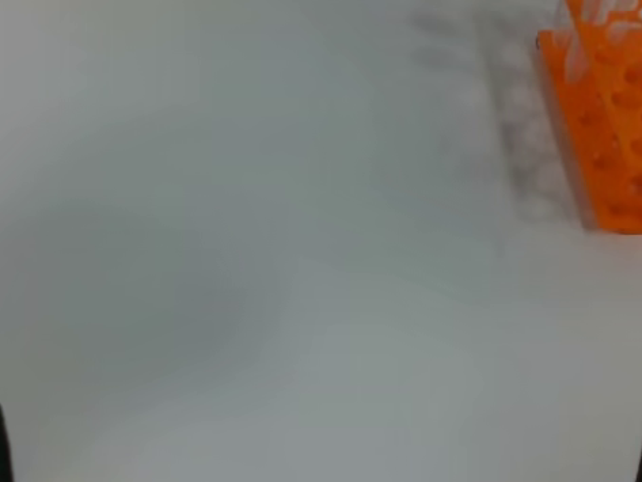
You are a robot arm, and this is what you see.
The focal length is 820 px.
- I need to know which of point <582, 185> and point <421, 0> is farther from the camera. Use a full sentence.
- Seen from the camera, of point <582, 185> and point <421, 0> the further one is point <421, 0>.
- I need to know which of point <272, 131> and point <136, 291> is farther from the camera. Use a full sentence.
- Seen from the camera, of point <272, 131> and point <136, 291> the further one is point <272, 131>.
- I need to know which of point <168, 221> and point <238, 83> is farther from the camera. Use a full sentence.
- Seen from the camera, of point <168, 221> and point <238, 83> the further one is point <238, 83>.
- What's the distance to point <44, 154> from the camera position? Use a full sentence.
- Measured from the camera, point <44, 154> is 42.7 centimetres away.
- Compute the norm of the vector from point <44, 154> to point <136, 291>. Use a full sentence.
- Measured point to point, point <44, 154> and point <136, 291> are 10.5 centimetres apart.
